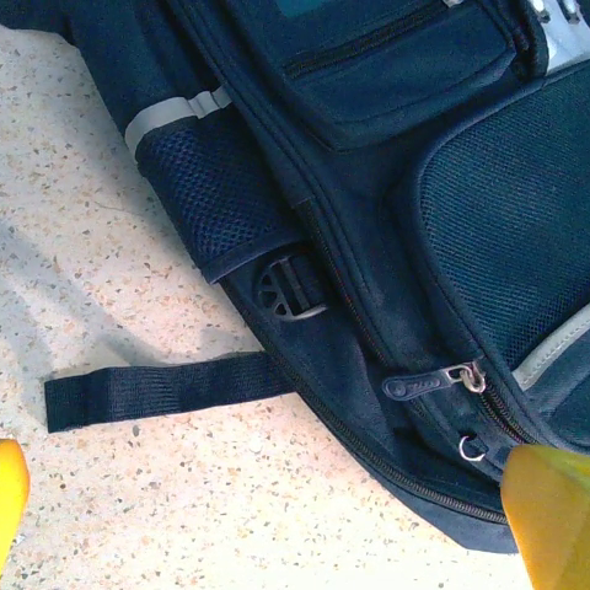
<question>To measure how far the smooth pale-grey strip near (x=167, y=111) is from the gripper, holding the tape's zero end at the smooth pale-grey strip, which way would the tape run as seen from the camera, right or left?</question>
<answer>right</answer>
<question>Which way, right or left, would I slide the gripper in a photo edit to move it toward the smooth pale-grey strip?</question>
<answer>left</answer>
